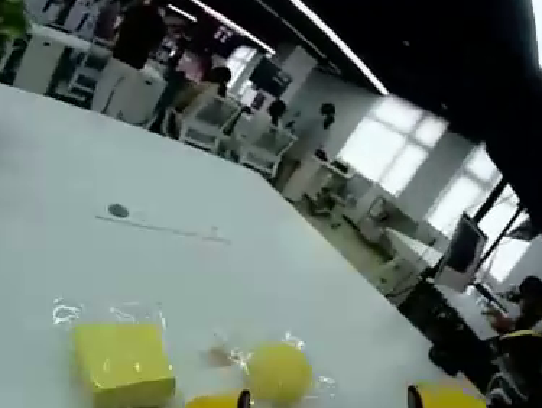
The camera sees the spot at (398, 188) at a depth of 5.09 metres.
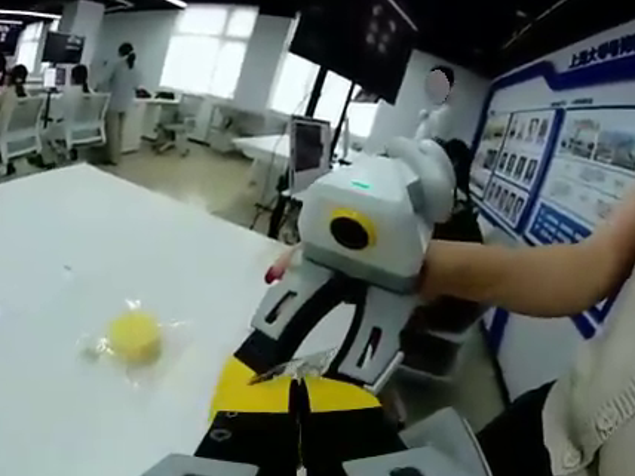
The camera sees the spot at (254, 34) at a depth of 4.40 metres.
